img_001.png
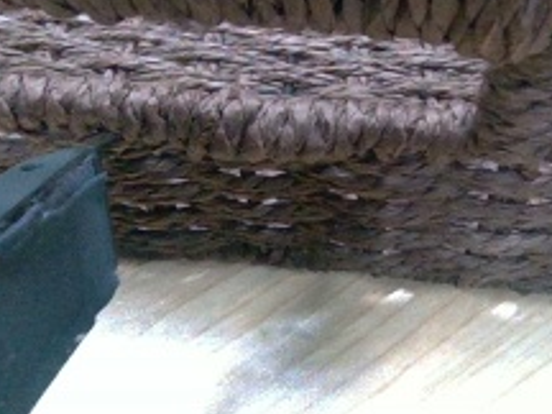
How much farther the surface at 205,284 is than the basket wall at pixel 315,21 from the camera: 3.4 in.
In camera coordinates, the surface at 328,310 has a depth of 5.7 in.
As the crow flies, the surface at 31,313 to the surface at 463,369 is 4.0 in.
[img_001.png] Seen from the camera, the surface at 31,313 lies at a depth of 2.9 in.
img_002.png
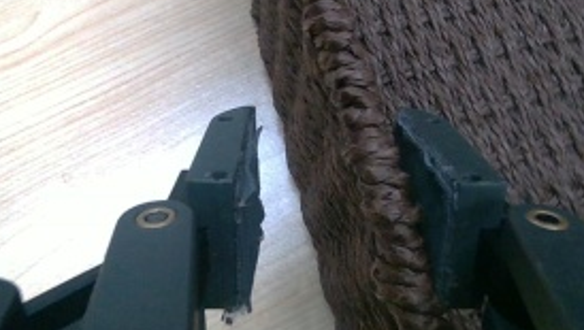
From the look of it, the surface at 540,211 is 3.0 in from the camera.
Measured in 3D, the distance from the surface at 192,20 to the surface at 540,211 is 7.5 in.
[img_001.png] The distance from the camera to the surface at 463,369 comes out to 5.3 in.
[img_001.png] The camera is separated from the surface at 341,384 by 5.4 in.
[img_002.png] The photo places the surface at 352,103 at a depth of 3.7 in.
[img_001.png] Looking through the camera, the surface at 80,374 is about 5.6 in away.
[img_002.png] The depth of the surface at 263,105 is 8.4 in.
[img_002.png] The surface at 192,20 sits 8.9 in from the camera.
